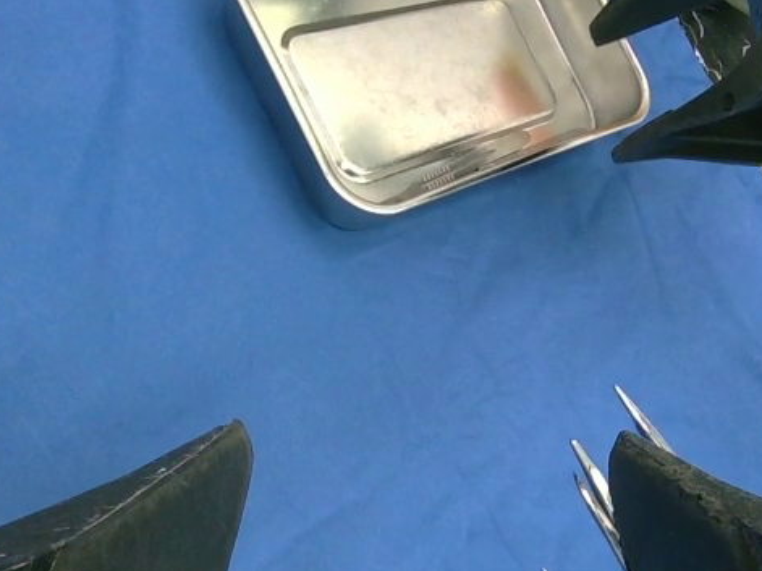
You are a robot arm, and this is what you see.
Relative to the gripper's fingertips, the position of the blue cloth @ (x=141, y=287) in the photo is higher.
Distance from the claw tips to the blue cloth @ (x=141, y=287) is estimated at 0.201 m.
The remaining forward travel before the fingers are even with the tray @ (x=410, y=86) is 0.289 m.
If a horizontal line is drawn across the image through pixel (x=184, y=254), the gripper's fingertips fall below it.
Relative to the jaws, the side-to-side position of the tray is 0.014 m left.
